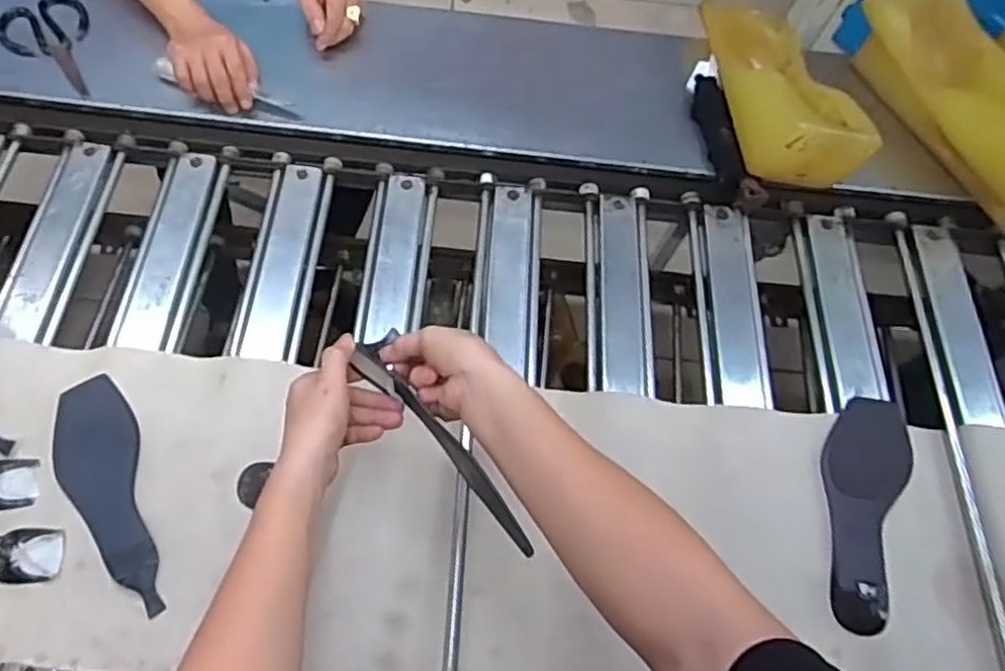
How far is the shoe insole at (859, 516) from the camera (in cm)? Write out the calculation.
Edge pixels: (866, 397), (866, 635)
Real size ≈ 24.1 cm
Size in the image = 635 − 397 = 238 px
Focal length ≈ 710 px
Depth = focal length × real size / size in the image = 710 × 24.1 / 238 = 71.9 cm
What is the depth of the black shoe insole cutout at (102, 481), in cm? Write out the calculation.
Edge pixels: (111, 380), (147, 616)
Real size ≈ 23.1 cm
Size in the image = √((147 − 111)² + (616 − 380)²) = 239 px
Depth = focal length × real size / size in the image = 710 × 23.1 / 239 = 68.6 cm
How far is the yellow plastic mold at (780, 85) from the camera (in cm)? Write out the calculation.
Edge pixels: (701, 5), (850, 175)
Real size ≈ 28.7 cm
Size in the image = √((850 − 701)² + (175 − 5)²) = 226 px
Depth = focal length × real size / size in the image = 710 × 28.7 / 226 = 90.2 cm
